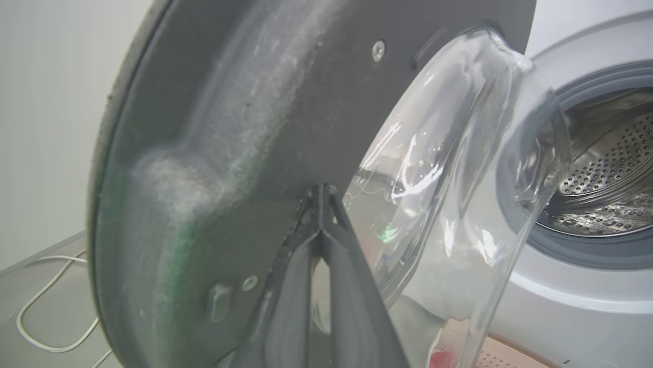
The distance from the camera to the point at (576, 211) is 42.7cm.
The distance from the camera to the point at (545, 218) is 45.5cm.
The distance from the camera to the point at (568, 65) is 34.1cm.
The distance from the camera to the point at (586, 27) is 30.3cm.
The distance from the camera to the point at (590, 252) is 41.8cm.
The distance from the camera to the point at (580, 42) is 32.3cm.
